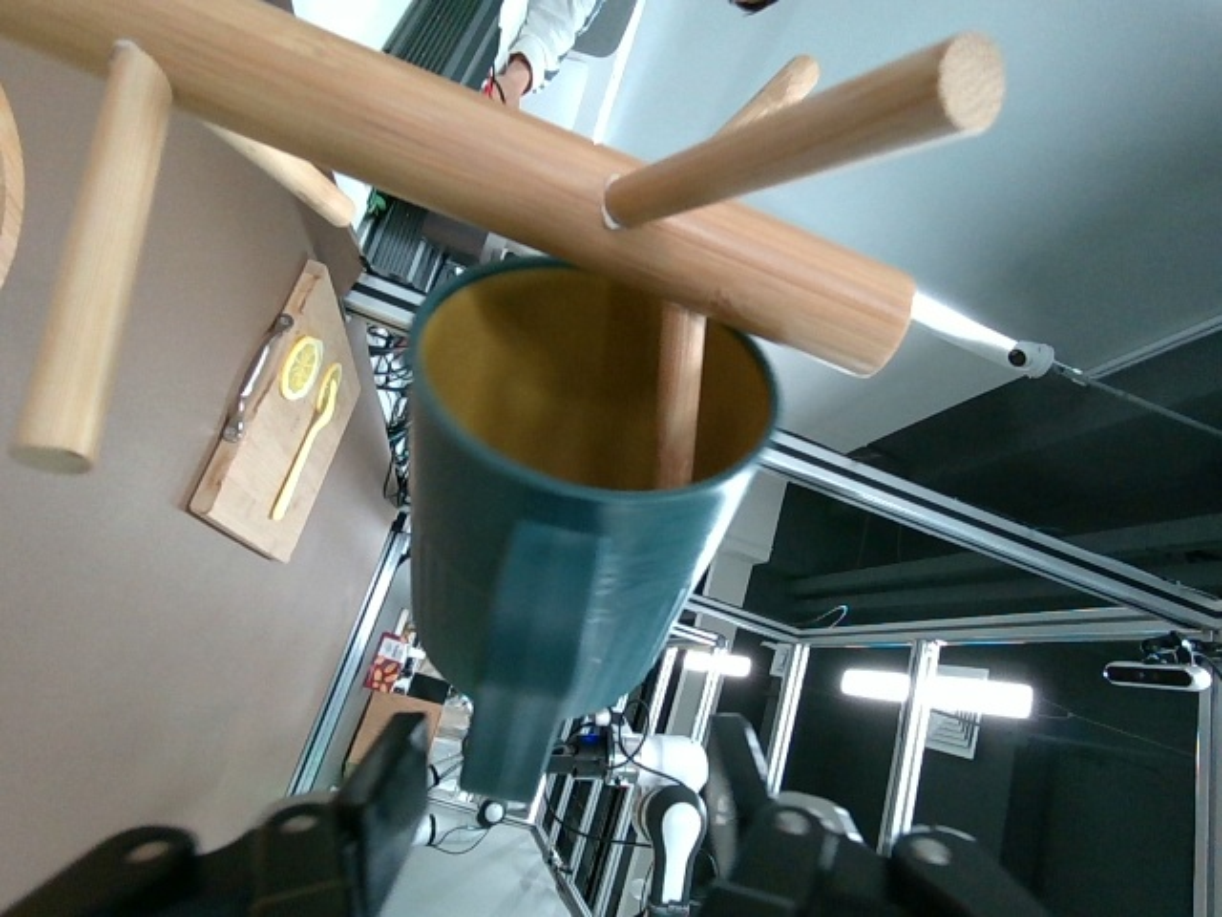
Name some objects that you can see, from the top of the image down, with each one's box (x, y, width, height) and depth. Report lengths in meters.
1. wooden mug rack: [0, 0, 1004, 470]; 0.143 m
2. teal mug: [411, 258, 366, 542]; 0.144 m
3. wooden cutting board: [189, 262, 172, 300]; 0.631 m
4. yellow lemon slice: [279, 336, 44, 65]; 0.663 m
5. yellow spoon: [271, 363, 71, 159]; 0.787 m
6. white camera: [1104, 661, 108, 31]; 1.033 m

